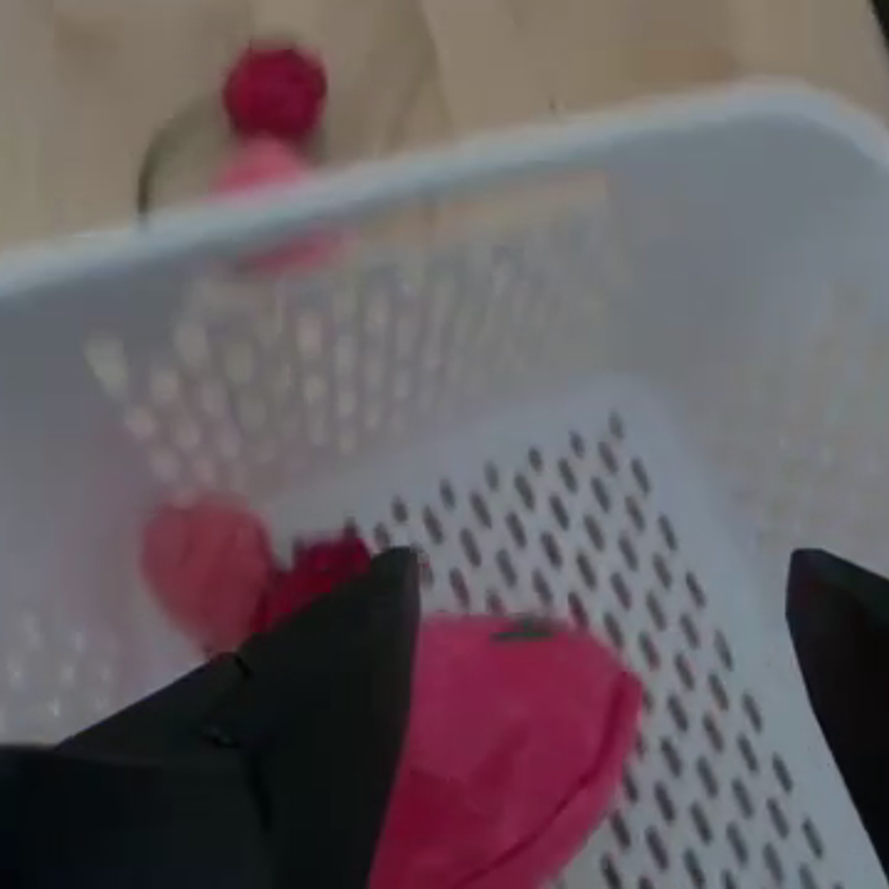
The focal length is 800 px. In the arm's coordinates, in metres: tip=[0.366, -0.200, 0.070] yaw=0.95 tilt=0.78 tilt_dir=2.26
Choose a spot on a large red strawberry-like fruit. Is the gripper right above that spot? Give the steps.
Large red strawberry-like fruit: pixel (490, 756)
Going straight down, the gripper lands at: (513, 657)
Offset right in the picture ≈ -0.005 m
Offset up in the picture ≈ -0.019 m
Picture right, in the arm's axes = (cos(yaw), sin(yaw)) = (cos(0.95), sin(0.95)) = (0.582, 0.813)
Picture up, in the arm's axes = (-sin(yaw), cos(yaw)) = (-0.813, 0.582)
Move = offset right × picture right + offset up × picture up = -0.005 × (0.582, 0.813) + (-0.019) × (-0.813, 0.582) = (0.013, -0.015) m
New position = tip + move = (0.366, -0.200) + (0.013, -0.015) = (0.379, -0.215) m
Distance to move = √(0.013² + (-0.015)²) = 0.01985 m
Lined up (within 0.02 m)? 0.01985 < 0.02, so yes
